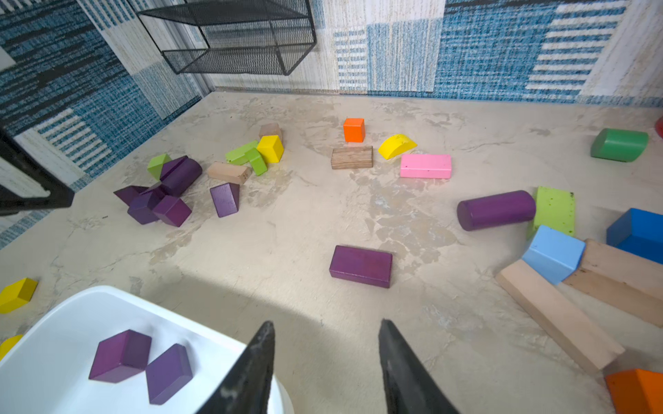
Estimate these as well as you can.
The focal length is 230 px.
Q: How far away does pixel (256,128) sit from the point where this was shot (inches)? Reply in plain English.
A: I'd say 18.7 inches.
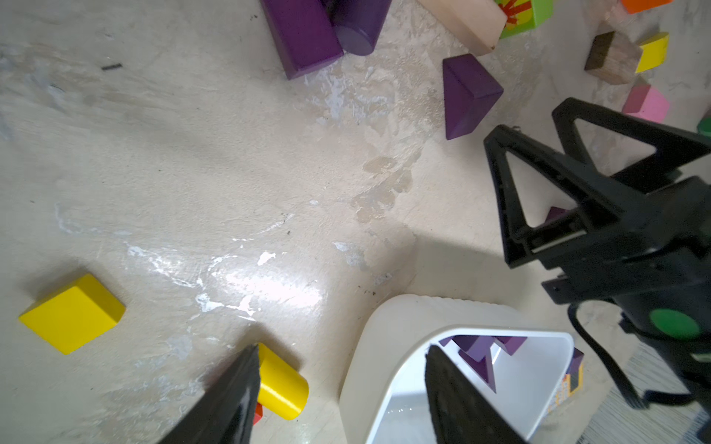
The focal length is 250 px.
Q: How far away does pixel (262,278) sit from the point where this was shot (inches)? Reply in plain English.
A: I'd say 7.2 inches.
